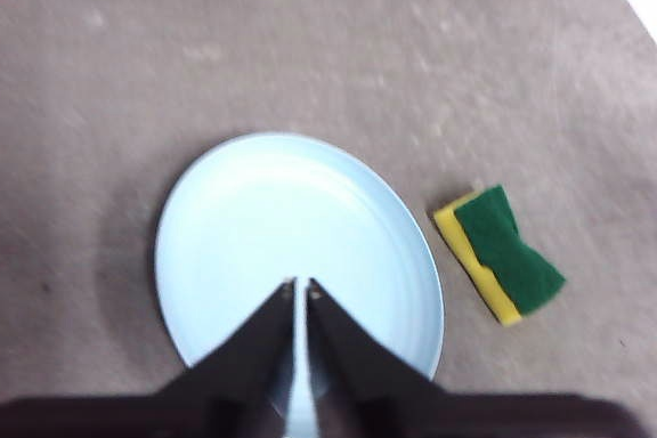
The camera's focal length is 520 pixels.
Sliding the sponge over to the plate located at (270, 208) would move it in the image in this vertical direction: up.
Horizontal move in the image needed to bring the sponge to the plate located at (270, 208): left.
